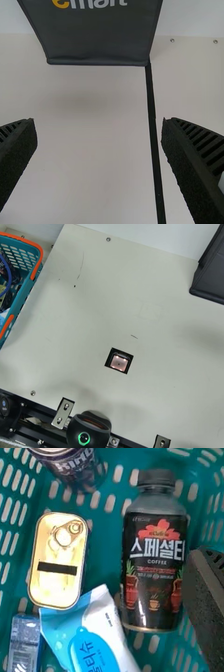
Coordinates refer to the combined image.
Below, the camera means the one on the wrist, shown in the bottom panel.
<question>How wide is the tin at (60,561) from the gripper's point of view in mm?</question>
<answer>55 millimeters</answer>
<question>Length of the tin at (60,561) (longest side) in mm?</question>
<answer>100 millimeters</answer>
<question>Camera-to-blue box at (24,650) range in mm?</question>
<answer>356 millimeters</answer>
